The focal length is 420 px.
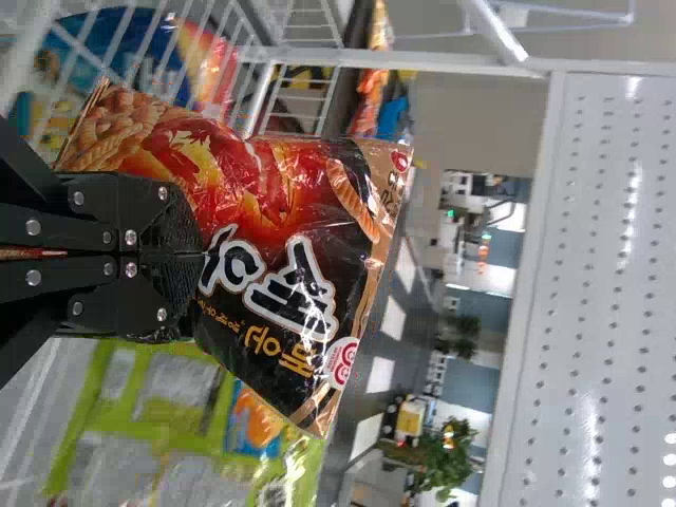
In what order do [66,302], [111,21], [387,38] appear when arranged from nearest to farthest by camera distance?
[66,302] → [111,21] → [387,38]

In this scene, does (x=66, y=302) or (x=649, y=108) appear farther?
(x=649, y=108)

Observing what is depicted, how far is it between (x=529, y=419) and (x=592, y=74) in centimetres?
34.6

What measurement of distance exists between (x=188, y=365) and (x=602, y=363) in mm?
355

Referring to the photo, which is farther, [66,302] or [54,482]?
[54,482]

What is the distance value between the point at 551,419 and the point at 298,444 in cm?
21.8

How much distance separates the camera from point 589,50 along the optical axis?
1653 millimetres

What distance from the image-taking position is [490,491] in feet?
1.131

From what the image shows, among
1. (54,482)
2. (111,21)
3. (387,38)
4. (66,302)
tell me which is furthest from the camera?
(387,38)

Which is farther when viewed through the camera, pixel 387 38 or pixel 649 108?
pixel 387 38

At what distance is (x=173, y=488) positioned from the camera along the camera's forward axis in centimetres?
33.6

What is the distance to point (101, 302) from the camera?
116 millimetres

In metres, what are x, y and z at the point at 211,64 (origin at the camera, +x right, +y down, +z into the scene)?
(-0.149, -0.212, 0.470)

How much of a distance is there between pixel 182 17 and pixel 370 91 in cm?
95.4

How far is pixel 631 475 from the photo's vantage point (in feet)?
1.069

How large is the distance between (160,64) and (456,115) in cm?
186.5

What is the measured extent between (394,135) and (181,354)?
4.737ft

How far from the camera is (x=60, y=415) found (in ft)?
1.137

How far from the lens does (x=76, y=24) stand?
0.443 m

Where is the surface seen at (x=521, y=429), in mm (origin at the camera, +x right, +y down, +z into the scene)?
(152, 153, 353)

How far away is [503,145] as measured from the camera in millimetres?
2148

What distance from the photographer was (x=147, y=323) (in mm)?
139

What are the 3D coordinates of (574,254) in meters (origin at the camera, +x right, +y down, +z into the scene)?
(0.212, 0.003, 0.380)
